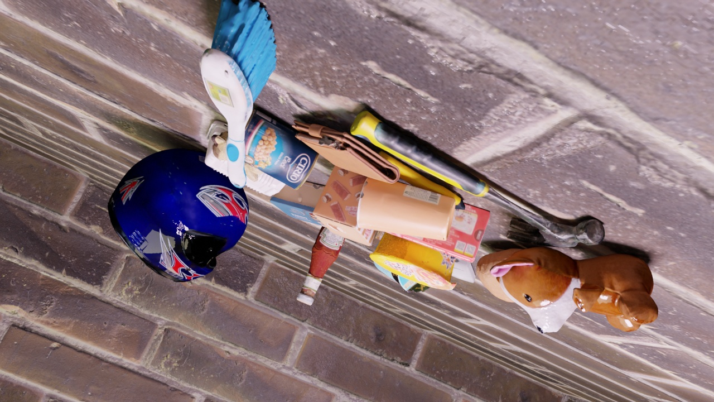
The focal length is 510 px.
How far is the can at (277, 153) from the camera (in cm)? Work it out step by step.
Opposite edges: (245, 132), (312, 168)
Actual size ≈ 11.1 cm
Size in pixels = √((312 - 245)² + (168 - 132)²) = 76 px
Distance = focal length · actual size / size in pixels = 510 · 11.1 / 76 = 74.5 cm
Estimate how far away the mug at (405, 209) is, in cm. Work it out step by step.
Opposite edges: (358, 202), (453, 218)
Actual size ≈ 13.2 cm
Size in pixels = √((453 - 358)² + (218 - 202)²) = 96 px
Distance = focal length · actual size / size in pixels = 510 · 13.2 / 96 = 70.1 cm
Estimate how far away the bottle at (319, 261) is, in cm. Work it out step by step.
Opposite edges: (333, 233), (302, 303)
Actual size ≈ 15.9 cm
Size in pixels = √((333 - 302)² + (303 - 233)²) = 77 px
Distance = focal length · actual size / size in pixels = 510 · 15.9 / 77 = 105.3 cm
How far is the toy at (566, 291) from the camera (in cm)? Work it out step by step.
Opposite edges: (480, 280), (653, 280)
Actual size ≈ 23.3 cm
Size in pixels = 653 - 480 = 173 px
Distance = focal length · actual size / size in pixels = 510 · 23.3 / 173 = 68.7 cm
